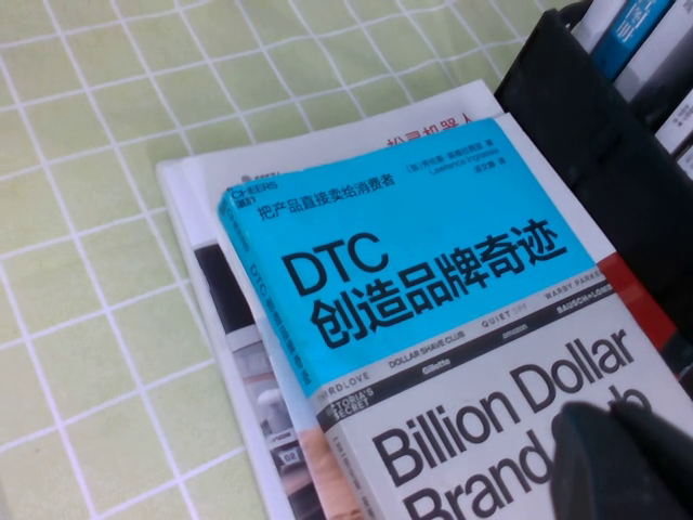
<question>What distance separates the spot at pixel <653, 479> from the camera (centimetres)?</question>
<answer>About 8.8 centimetres from the camera.</answer>
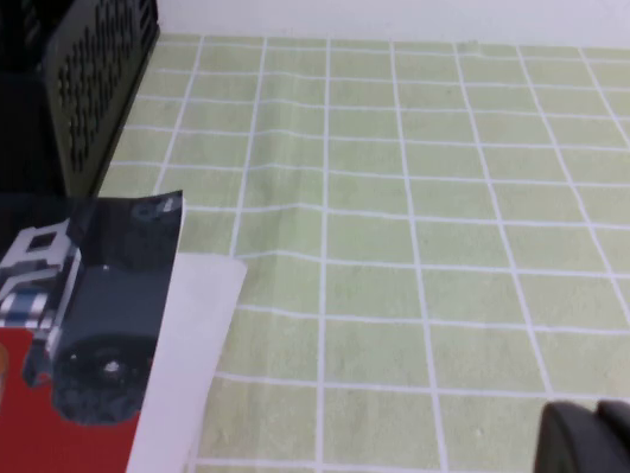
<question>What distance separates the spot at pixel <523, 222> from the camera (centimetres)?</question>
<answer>About 38.2 centimetres from the camera.</answer>
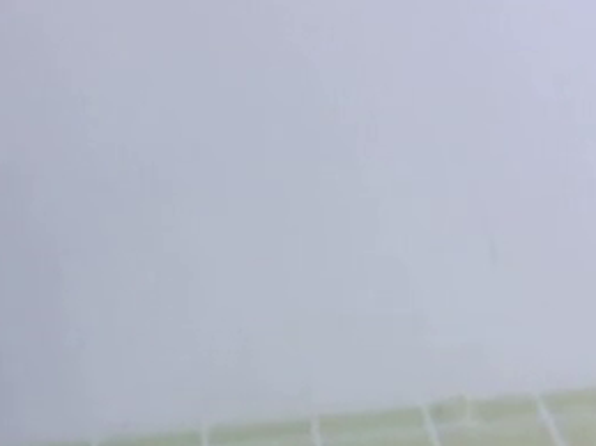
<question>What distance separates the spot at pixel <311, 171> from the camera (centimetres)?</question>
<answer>About 55.6 centimetres from the camera.</answer>
